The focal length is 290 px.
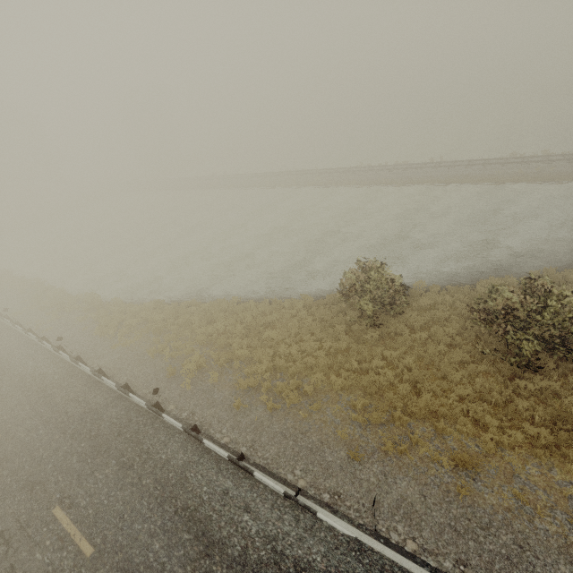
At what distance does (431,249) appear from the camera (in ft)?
59.3

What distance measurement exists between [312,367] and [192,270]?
14.3m

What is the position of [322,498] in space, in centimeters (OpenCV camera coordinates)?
(100, 581, 786)

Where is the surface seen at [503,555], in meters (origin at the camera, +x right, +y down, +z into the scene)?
(4.82, 5.97, 6.36)

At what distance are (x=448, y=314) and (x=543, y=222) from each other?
11.8 metres

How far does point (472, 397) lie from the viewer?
920 cm

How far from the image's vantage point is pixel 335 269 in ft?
60.0

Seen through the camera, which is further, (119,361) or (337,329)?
(119,361)

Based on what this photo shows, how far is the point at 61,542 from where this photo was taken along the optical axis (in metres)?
7.96

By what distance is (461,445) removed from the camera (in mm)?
8328

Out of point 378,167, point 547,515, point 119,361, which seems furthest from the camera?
point 378,167

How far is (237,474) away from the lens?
28.4 feet

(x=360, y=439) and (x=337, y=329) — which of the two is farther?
(x=337, y=329)

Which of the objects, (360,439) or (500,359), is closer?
(360,439)

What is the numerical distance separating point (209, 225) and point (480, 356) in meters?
27.5

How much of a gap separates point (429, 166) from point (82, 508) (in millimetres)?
34512

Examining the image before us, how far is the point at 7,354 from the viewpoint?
16203mm

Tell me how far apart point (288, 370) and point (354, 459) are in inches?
164

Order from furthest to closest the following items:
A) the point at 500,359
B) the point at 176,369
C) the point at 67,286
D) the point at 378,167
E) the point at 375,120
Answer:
the point at 375,120 > the point at 378,167 > the point at 67,286 > the point at 176,369 > the point at 500,359
